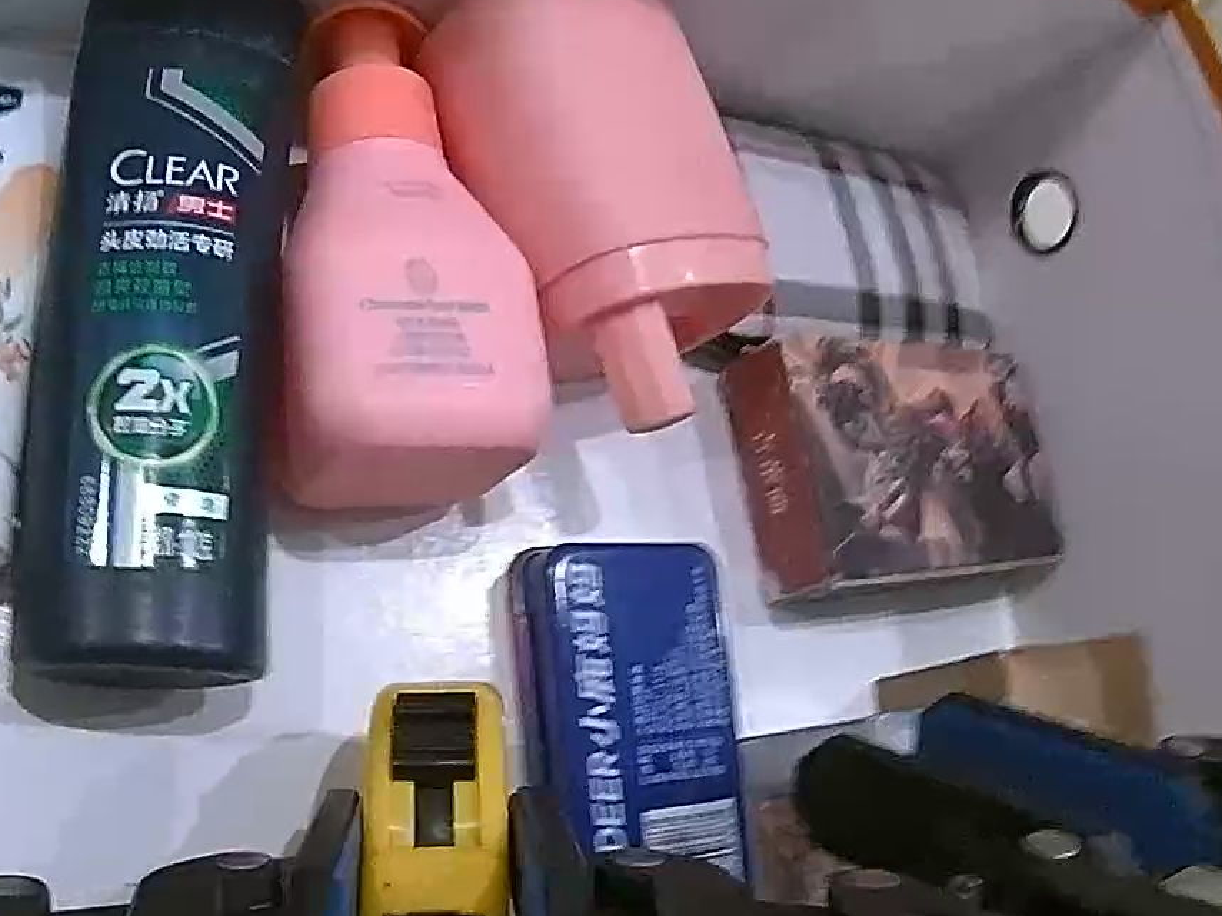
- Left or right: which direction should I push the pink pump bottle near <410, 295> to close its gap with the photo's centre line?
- right
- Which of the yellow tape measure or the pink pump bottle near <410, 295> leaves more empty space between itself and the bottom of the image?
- the pink pump bottle
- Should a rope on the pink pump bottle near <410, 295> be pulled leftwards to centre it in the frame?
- no
